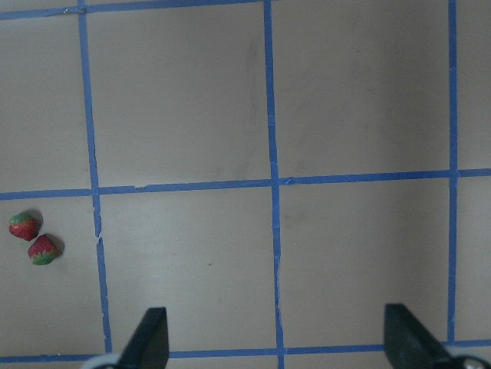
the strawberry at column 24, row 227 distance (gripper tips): 43.1 centimeters
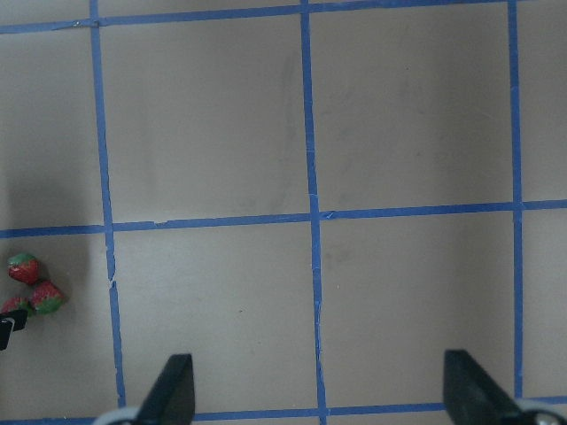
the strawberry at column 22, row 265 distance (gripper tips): 43.3 centimeters
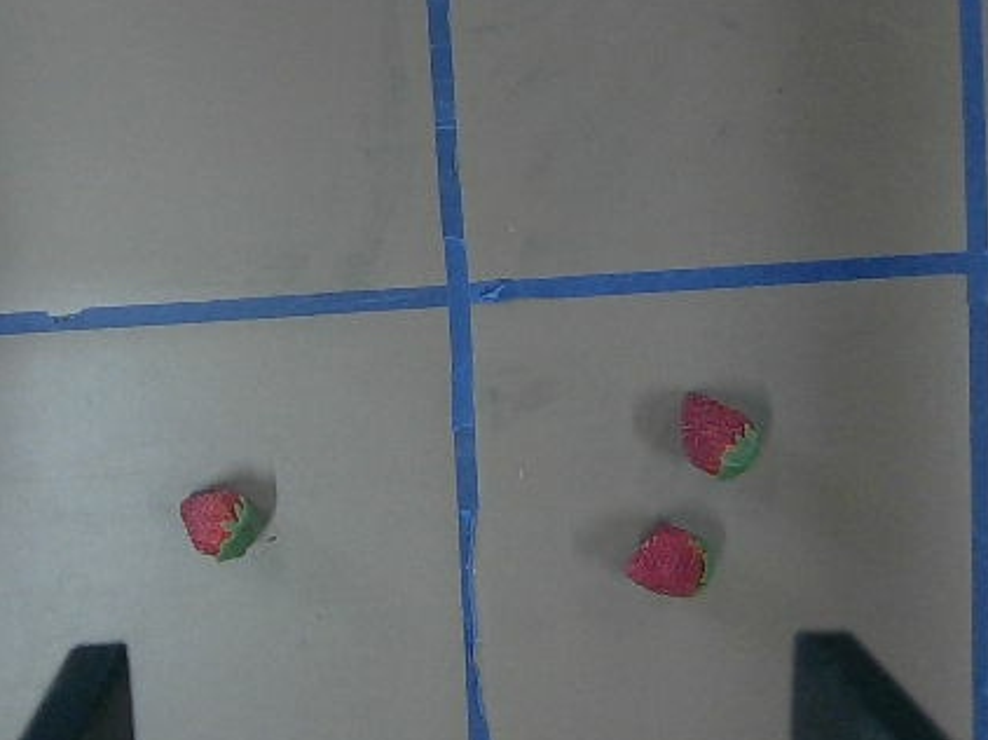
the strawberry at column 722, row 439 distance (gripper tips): 34.1 centimeters
